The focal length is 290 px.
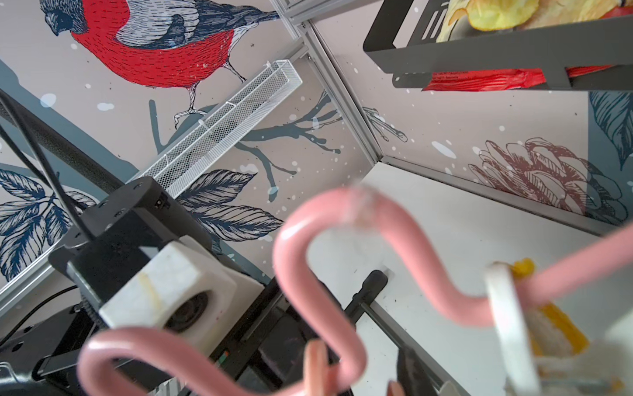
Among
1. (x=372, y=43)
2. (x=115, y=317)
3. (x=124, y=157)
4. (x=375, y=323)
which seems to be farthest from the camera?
(x=124, y=157)

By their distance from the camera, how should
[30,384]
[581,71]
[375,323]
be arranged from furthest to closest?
[375,323] > [30,384] > [581,71]

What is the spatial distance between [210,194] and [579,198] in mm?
742

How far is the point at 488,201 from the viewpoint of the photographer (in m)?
0.539

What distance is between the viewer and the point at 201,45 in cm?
64.3

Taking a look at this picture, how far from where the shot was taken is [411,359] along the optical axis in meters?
0.086

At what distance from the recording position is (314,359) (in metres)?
0.083

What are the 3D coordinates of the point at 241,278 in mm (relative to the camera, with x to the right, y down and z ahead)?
(-37, 38, 157)

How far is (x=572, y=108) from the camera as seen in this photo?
359mm

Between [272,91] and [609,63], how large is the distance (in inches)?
23.08

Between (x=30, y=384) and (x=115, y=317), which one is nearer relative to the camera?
(x=115, y=317)

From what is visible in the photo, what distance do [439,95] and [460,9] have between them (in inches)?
13.36

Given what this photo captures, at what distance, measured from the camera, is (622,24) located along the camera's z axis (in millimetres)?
132

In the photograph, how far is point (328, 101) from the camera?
796 millimetres

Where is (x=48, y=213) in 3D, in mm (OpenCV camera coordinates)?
(-494, 25, 620)

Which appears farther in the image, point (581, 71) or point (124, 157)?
point (124, 157)

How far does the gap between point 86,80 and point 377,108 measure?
593 millimetres

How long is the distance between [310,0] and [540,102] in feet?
1.445

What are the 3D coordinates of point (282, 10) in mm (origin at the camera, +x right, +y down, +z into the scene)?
(-72, -394, 669)

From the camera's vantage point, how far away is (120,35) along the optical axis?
58.7 centimetres

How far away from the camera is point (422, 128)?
650 millimetres

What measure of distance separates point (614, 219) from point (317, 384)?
0.564m

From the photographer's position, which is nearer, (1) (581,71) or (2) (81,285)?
(2) (81,285)
